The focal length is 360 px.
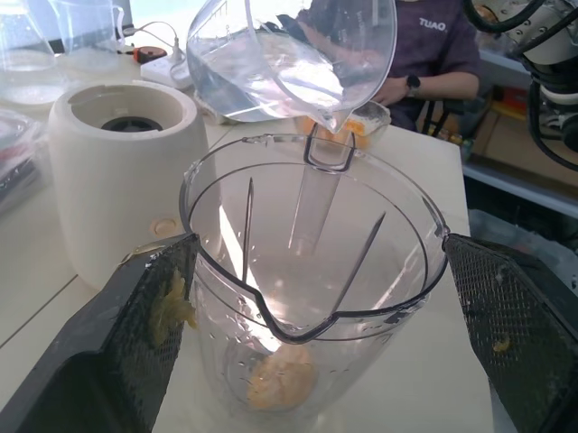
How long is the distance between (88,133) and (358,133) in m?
0.418

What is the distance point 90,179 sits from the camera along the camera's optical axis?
247 millimetres

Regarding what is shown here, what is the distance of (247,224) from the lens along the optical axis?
24.4 cm

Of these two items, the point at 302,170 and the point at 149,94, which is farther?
the point at 149,94

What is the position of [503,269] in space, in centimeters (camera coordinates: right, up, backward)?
(4.6, -1.1, -7.5)

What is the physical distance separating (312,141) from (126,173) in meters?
0.131

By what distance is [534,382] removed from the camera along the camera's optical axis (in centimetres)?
6.5

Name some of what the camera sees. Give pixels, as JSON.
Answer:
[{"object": "seated person", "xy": [406, 55]}]

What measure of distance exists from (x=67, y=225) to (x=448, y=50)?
1145 mm

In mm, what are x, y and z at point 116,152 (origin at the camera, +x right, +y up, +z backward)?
(-116, 44, -239)

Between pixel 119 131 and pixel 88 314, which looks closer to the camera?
pixel 88 314

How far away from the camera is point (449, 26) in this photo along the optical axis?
1.013 meters

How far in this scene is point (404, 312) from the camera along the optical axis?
0.424 feet

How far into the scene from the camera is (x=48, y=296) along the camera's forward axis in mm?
305

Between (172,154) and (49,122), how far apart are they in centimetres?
8.8

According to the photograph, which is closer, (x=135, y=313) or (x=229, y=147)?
(x=135, y=313)

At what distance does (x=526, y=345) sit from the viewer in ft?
0.220

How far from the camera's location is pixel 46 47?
0.535 meters
